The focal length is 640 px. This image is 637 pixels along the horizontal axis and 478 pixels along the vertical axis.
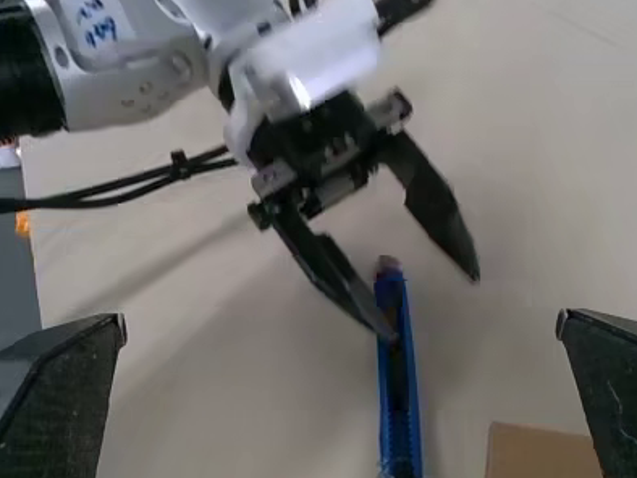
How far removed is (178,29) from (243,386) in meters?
0.155

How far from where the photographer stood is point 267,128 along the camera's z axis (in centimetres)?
25.5

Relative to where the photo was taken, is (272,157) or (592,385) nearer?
(592,385)

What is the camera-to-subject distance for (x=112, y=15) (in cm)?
26.9

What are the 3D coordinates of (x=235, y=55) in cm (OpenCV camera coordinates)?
(-3.4, -7.4, 26.3)

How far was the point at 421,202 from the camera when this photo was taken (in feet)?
0.869

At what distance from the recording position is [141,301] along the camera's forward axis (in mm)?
343

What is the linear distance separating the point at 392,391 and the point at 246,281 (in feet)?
0.375

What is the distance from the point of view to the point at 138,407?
0.289m

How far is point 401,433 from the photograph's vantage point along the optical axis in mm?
235

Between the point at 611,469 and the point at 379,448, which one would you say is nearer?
the point at 611,469

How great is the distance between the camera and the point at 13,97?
26.7cm

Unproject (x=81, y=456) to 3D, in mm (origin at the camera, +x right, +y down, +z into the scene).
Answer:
(-31, 28, 81)

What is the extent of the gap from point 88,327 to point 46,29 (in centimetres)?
21.4

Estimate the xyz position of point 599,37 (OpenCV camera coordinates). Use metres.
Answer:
(0.186, -0.134, 0.435)

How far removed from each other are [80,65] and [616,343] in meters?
0.245

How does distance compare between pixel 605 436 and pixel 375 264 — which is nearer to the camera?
pixel 605 436

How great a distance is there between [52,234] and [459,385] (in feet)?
0.917

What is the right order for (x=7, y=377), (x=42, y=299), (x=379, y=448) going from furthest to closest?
(x=42, y=299) → (x=379, y=448) → (x=7, y=377)

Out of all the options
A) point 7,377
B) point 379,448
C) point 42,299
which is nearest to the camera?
point 7,377

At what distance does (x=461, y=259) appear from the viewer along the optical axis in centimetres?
26.5

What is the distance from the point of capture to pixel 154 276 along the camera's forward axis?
1.165 ft

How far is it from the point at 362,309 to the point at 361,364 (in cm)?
3.7
